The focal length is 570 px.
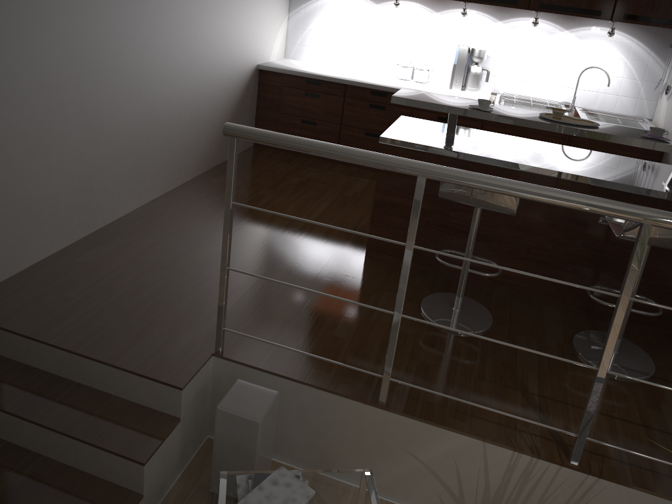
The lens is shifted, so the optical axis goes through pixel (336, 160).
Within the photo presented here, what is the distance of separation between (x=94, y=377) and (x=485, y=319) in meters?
1.93

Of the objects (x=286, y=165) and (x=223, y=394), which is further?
(x=286, y=165)

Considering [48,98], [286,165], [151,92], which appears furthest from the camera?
[286,165]

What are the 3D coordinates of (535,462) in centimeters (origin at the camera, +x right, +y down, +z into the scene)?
(77, 117, 221)

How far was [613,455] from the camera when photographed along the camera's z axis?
88.8 inches

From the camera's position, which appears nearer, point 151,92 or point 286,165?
point 151,92

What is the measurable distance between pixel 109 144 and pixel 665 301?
3.32 meters

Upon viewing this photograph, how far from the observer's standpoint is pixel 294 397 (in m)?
2.48

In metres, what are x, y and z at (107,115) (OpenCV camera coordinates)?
(-1.35, -0.27, 3.40)

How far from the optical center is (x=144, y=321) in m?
2.70

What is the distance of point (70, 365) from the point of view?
2475 millimetres

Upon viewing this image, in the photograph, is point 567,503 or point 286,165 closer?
point 567,503

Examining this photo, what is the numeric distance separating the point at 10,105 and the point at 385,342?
6.93 ft

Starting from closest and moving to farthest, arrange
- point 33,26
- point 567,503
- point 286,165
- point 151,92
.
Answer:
1. point 567,503
2. point 33,26
3. point 151,92
4. point 286,165

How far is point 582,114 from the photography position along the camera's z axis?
16.3 feet

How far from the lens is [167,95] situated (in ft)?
13.0

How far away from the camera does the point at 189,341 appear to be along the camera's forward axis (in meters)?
2.61

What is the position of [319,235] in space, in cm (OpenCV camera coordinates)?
(-11, 51, 383)

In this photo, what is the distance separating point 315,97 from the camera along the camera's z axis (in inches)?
208

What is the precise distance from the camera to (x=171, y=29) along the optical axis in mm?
3868

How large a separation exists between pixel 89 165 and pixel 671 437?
319 cm

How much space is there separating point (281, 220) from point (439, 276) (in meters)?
1.17

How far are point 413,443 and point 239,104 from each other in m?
3.43
